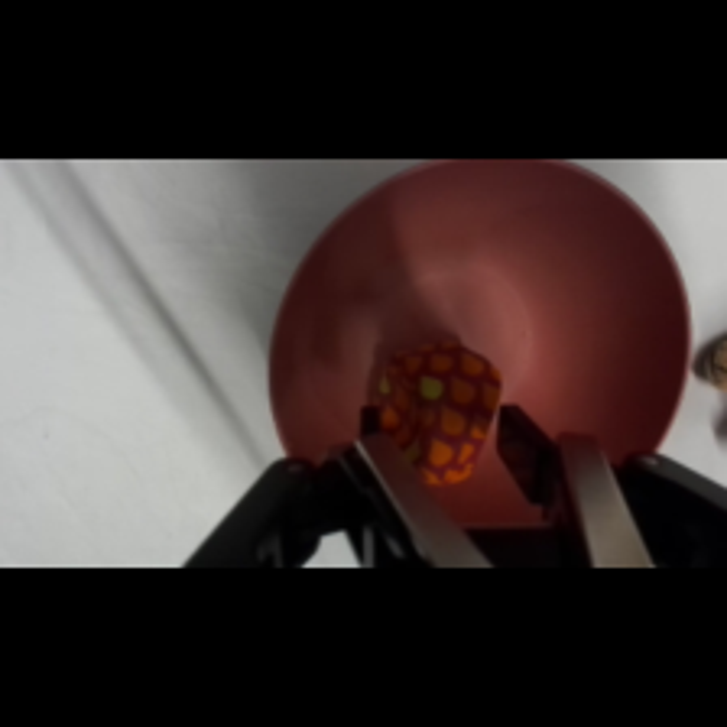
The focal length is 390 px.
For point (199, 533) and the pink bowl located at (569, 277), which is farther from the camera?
point (199, 533)

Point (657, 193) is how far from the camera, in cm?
19.5 centimetres

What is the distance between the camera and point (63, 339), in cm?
21.0 centimetres

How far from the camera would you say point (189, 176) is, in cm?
19.0 centimetres

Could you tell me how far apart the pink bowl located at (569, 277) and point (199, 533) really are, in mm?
254 millimetres

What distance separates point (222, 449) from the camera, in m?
0.229 metres

